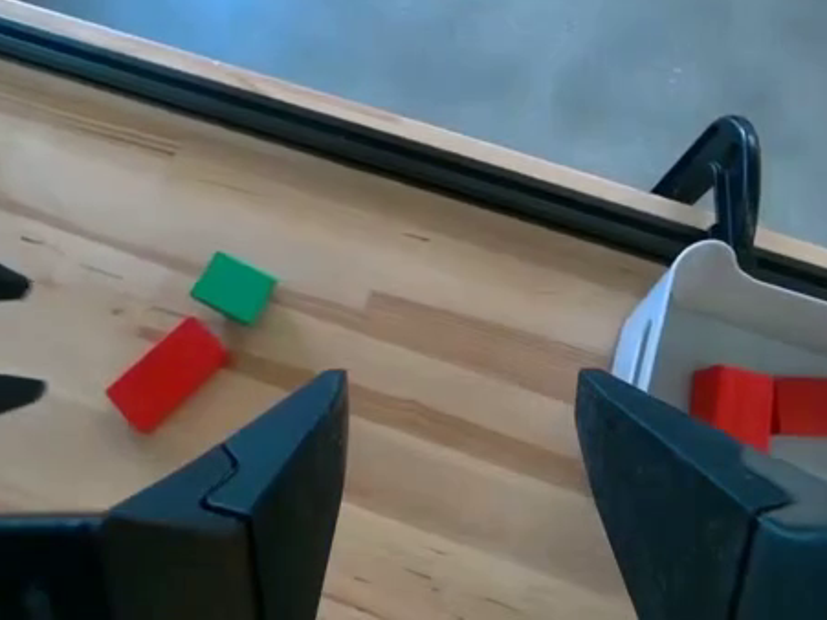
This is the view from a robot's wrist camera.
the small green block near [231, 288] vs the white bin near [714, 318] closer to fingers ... The small green block.
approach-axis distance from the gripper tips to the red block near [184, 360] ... 19.3cm.
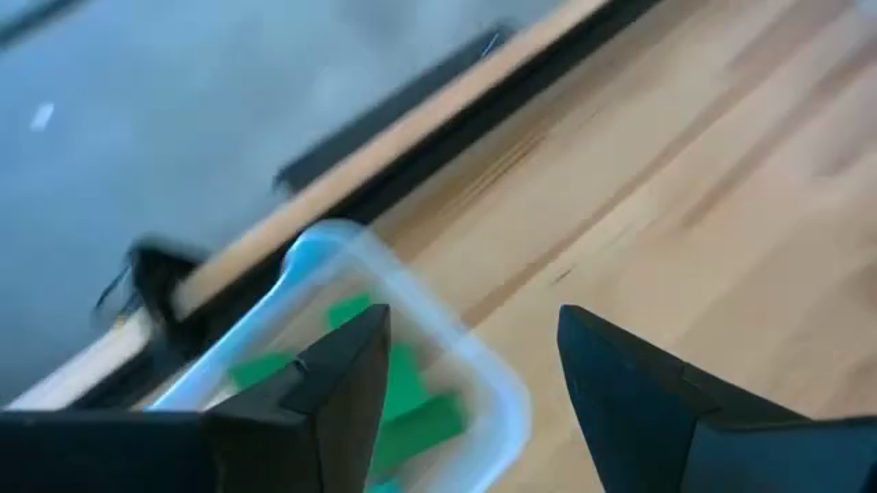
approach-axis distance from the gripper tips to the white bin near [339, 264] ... 16.9cm.
